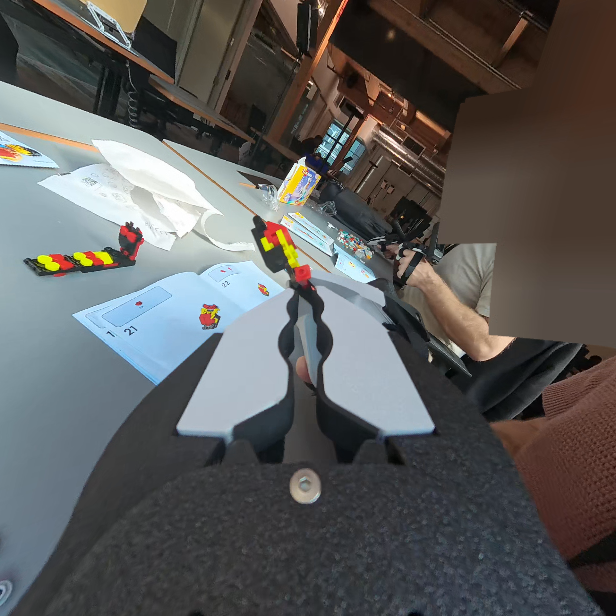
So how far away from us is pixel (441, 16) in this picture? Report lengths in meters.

3.586 m.

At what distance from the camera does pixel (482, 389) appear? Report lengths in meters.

0.873 m.

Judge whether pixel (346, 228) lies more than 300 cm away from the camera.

No.

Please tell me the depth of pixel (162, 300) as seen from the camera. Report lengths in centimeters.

23.1 cm.

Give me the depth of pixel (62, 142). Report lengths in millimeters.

368 mm.

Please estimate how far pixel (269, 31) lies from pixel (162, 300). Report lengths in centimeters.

699.2 cm.

